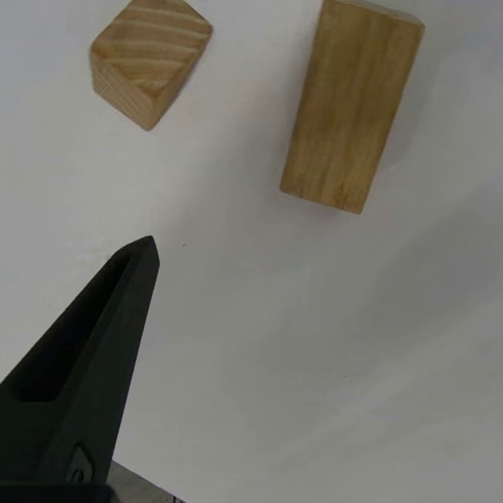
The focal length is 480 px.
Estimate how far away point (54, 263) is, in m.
0.23
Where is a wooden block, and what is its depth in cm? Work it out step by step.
Location: (369, 35)
Opposite edges: (303, 91), (393, 117)
Span in the image = √((393 − 303)² + (117 − 91)²) = 94 px
Actual span ≈ 2.8 cm
Depth = focal length × actual span ÷ span in the image = 480 × 2.8 ÷ 94 = 14.3 cm
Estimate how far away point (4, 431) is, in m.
0.07
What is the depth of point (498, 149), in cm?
17.4
